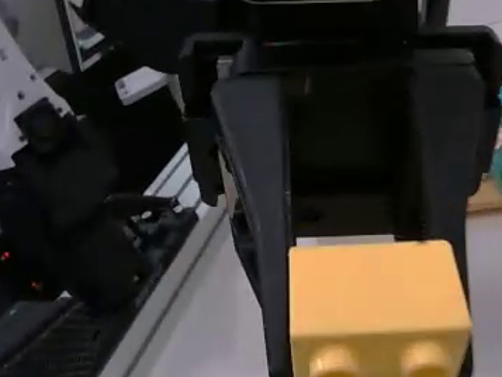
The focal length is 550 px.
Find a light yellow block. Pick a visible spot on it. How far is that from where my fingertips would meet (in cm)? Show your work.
Where the fingertips would meet: at (319, 325), depth ≈ 9.5 cm
Light yellow block: at (380, 327), depth ≈ 9.3 cm
Ahead = object depth - fingertip depth = 9.3 - 9.5 = -0.2 cm
Right of the fingertips ≈ 1.0 cm
Down from the fingertips ≈ 0.0 cm
Total distance = sqrt(ahead^2 + right^2 + down^2) = sqrt((-0.2)^2 + 1.0^2 + 0.0^2) = 1.0 cm
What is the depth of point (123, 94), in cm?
107.7
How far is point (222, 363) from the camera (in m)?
0.41
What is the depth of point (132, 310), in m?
0.45
